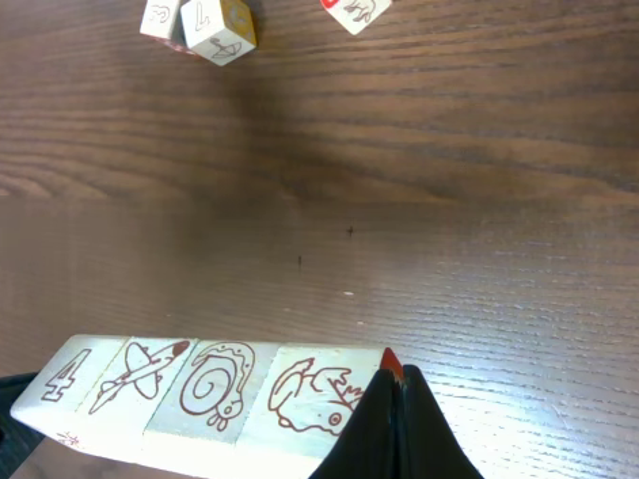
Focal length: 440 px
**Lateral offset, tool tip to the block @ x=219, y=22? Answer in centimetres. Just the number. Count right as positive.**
-9.8

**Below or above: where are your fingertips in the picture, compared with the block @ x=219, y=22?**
below

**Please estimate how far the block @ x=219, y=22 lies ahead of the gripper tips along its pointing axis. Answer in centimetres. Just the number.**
21.1

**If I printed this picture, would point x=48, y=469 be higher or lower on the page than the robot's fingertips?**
lower

